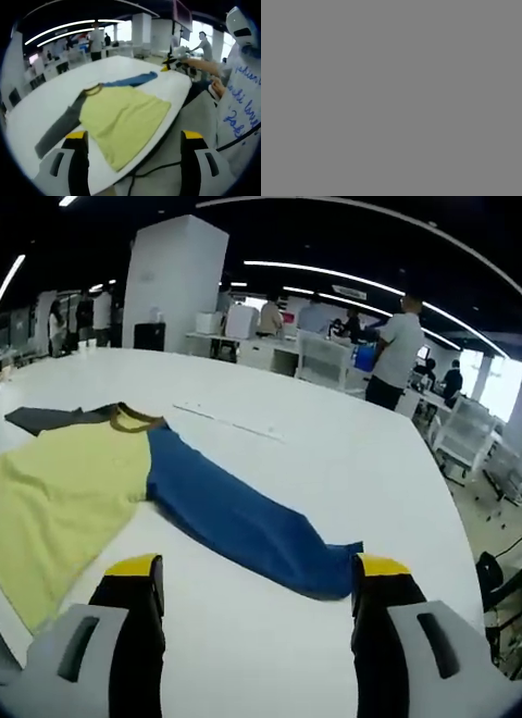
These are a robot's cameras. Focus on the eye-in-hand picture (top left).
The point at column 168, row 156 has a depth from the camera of 22.4 cm.
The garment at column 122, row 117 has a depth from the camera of 34.7 cm.
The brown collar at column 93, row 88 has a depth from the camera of 49.6 cm.
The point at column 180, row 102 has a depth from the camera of 42.5 cm.
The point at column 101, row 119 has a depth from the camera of 32.7 cm.
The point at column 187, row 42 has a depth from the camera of 278.2 cm.
